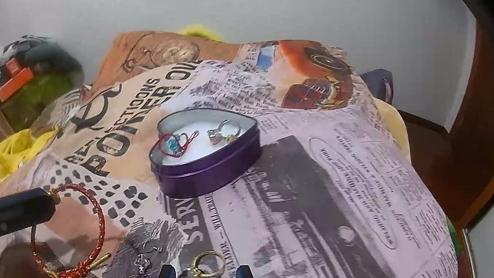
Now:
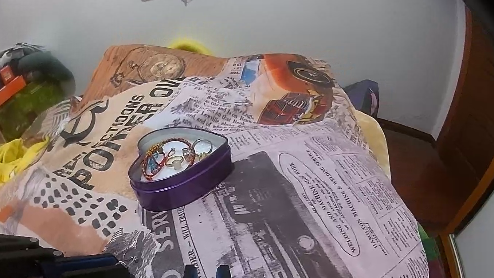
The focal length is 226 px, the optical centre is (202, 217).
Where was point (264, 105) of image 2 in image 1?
[287, 89]
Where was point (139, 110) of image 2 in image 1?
[155, 93]
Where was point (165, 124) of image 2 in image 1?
[185, 107]
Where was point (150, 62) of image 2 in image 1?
[162, 48]
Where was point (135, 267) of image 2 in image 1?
[160, 262]
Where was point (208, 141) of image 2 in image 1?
[235, 123]
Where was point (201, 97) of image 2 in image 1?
[221, 80]
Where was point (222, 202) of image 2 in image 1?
[254, 188]
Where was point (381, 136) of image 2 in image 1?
[401, 125]
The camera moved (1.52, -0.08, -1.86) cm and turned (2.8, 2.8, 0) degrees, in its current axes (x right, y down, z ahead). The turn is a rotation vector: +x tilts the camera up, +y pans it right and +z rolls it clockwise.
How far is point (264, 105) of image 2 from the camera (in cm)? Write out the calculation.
In image 1: (287, 89)
Lens distortion: too large to triangulate
Estimated depth ≈ 31.3 cm
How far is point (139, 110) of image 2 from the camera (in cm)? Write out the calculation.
In image 1: (155, 93)
Lens distortion: too large to triangulate
Estimated depth ≈ 32.4 cm
